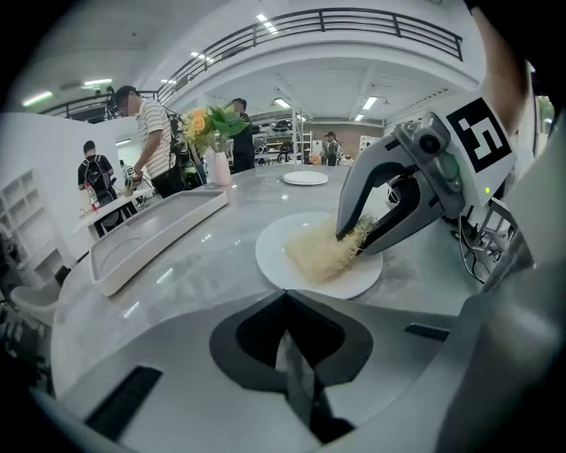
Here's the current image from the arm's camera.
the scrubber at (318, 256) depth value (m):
0.124
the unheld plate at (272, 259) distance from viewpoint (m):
0.152
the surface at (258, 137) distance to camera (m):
2.363
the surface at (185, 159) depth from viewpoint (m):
0.973
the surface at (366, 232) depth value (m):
0.115
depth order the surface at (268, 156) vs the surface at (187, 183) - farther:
surface at (268, 156)
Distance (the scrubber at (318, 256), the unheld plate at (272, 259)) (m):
0.055
